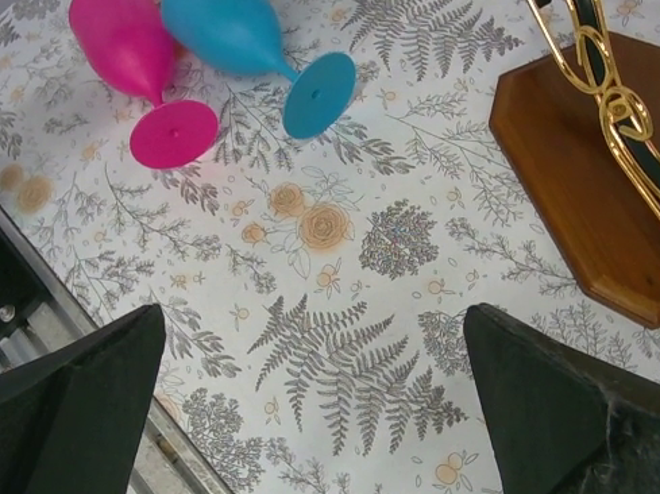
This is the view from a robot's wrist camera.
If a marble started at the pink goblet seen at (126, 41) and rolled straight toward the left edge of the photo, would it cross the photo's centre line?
No.
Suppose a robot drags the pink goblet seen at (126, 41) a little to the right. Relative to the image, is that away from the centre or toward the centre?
Toward the centre.
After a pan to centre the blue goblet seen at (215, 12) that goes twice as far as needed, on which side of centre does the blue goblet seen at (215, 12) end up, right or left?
Right.
